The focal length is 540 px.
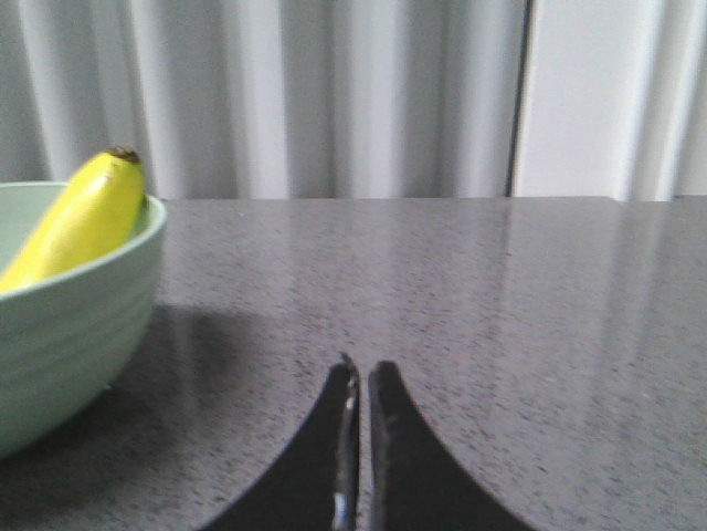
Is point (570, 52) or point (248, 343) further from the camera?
point (570, 52)

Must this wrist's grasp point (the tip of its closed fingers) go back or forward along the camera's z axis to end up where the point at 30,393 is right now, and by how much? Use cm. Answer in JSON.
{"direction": "forward", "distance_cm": 8.0}

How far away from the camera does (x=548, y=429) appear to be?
0.257 metres

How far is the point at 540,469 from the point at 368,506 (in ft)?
0.538

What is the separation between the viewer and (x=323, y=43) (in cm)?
61.5

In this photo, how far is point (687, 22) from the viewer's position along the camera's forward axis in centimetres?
56.1

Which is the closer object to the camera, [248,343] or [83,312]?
[83,312]

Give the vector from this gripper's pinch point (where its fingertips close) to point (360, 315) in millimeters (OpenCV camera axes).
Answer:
(1, 10, 252)

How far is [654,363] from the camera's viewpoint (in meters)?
0.311

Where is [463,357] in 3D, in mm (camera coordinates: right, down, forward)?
(62, 61, 318)

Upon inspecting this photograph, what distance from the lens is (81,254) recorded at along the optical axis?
0.875 feet

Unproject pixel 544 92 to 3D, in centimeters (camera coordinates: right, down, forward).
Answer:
(20.5, -17.8, 60.1)

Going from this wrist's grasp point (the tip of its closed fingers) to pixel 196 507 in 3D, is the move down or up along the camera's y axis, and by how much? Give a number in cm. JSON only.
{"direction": "down", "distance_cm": 6.8}

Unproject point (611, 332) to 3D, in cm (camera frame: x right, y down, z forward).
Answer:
(16.0, 4.9, 34.4)

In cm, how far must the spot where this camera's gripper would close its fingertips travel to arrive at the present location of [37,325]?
13.1

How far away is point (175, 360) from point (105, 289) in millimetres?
120

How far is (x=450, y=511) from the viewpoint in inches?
2.54

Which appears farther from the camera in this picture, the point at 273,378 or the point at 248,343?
the point at 248,343

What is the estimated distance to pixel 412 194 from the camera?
2.166 ft

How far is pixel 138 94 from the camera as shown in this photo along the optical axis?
0.645 m

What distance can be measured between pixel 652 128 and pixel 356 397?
625 millimetres

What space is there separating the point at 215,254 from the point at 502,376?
28.3 cm

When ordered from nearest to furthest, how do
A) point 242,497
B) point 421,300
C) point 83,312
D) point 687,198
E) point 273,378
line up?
1. point 242,497
2. point 83,312
3. point 273,378
4. point 421,300
5. point 687,198

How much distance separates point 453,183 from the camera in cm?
65.8

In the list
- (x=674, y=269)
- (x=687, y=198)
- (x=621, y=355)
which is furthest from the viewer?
(x=687, y=198)

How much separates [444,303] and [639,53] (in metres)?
0.392
